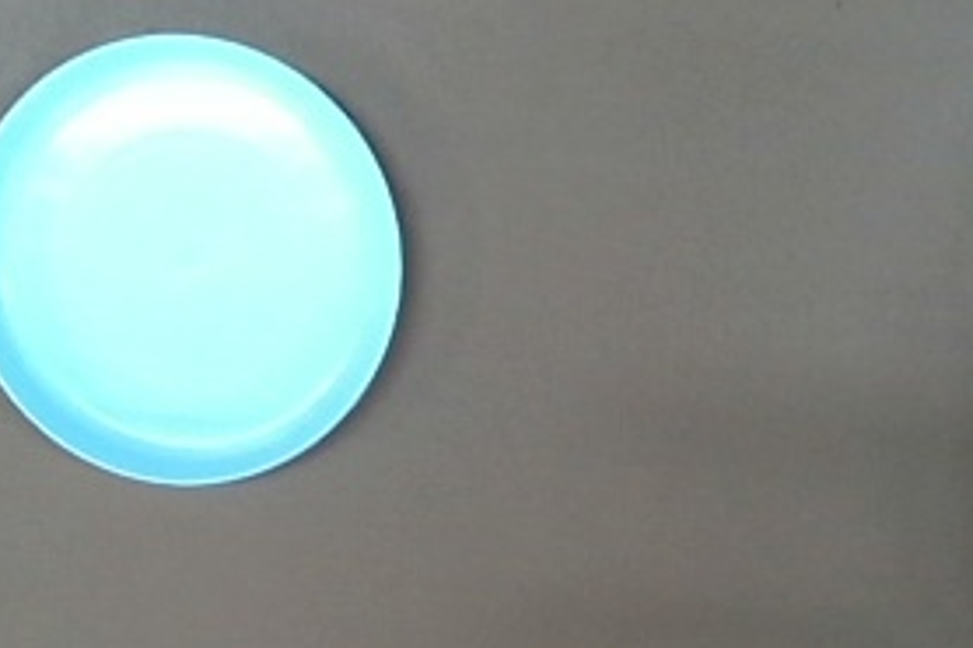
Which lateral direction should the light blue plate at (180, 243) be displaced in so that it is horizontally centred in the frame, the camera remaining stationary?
Right.
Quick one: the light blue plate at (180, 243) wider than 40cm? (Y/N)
N.
